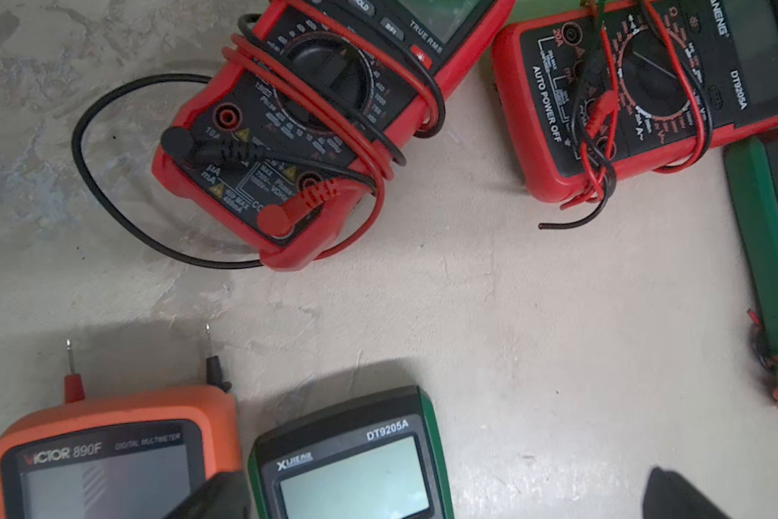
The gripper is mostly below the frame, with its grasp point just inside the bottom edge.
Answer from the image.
claw tip to the orange multimeter at pixel (96, 464) distance - 5.8 inches
claw tip to the green multimeter at pixel (349, 472) distance - 4.4 inches
claw tip to the red meter at pixel (386, 15) distance - 6.6 inches
